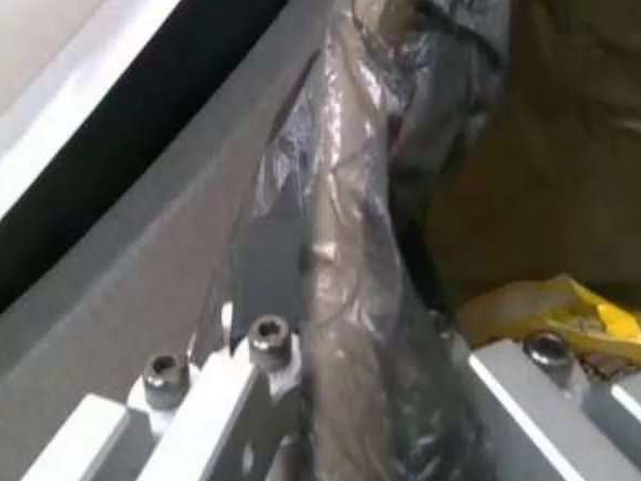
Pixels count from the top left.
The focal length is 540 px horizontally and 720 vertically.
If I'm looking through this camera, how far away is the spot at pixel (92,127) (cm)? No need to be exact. 36 centimeters
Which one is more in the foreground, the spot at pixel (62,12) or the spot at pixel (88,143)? The spot at pixel (62,12)
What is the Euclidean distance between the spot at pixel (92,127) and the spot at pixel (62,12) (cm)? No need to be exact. 7 centimeters
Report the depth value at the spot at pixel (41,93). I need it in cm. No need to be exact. 32 centimeters
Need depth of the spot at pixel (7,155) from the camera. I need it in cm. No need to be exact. 32 centimeters
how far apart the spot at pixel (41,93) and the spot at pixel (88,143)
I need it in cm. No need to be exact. 5 centimeters
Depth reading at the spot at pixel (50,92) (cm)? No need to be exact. 32 centimeters
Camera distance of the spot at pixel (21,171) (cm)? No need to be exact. 33 centimeters
